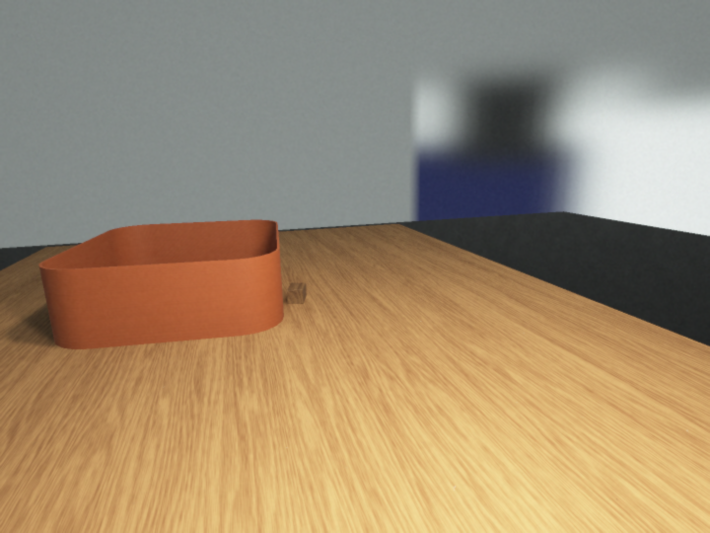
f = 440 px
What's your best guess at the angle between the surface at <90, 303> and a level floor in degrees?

90

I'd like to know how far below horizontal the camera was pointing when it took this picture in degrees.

14

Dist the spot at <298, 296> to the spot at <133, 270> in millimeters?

259

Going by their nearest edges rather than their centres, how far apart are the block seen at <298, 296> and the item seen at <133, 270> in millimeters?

8

